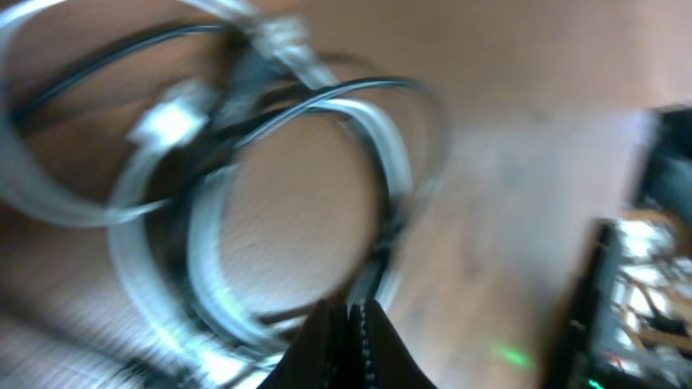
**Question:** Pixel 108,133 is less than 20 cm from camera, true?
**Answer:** Yep.

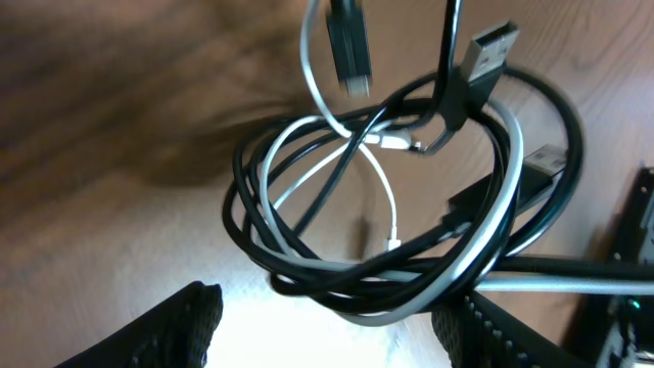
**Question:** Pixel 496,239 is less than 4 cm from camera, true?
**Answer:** Nope.

